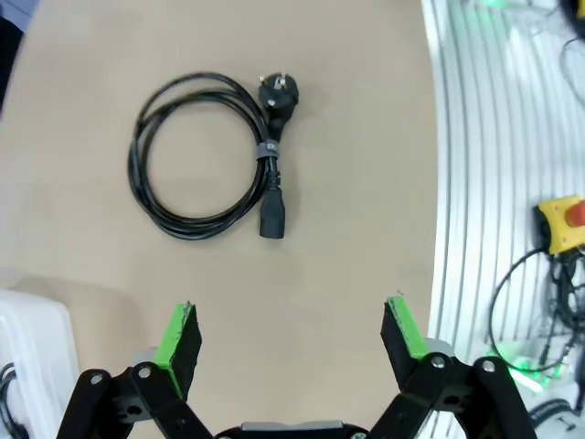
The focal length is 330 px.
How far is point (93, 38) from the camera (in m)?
0.34
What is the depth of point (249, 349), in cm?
31.5
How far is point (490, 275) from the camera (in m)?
0.44
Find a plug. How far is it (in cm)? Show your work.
Position in the image: (277, 91)
Edge pixels: (263, 107), (294, 107)
Span in pixels = 294 - 263 = 31 px
Real span ≈ 2.8 cm
Distance = focal length · real span / span in pixels = 330 · 2.8 / 31 = 29.8 cm
